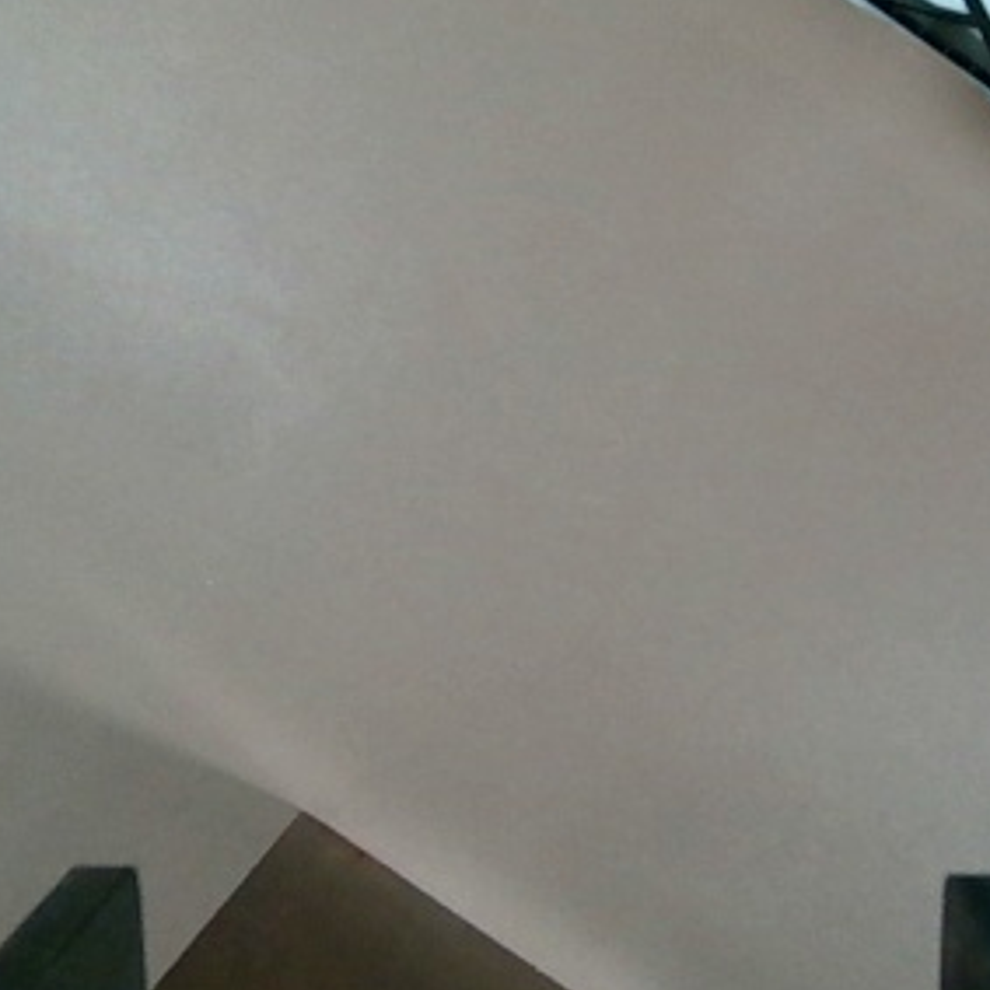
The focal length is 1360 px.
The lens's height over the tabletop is 48.1 cm.
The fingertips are 31.2 cm off the tabletop.
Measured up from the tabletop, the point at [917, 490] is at 0.0 cm.
